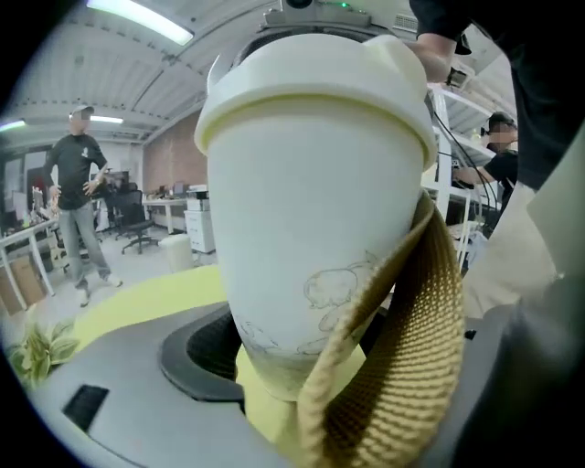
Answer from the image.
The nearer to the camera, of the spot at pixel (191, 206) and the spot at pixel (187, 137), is the spot at pixel (191, 206).
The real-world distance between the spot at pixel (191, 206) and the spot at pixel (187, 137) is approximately 1.77 meters.
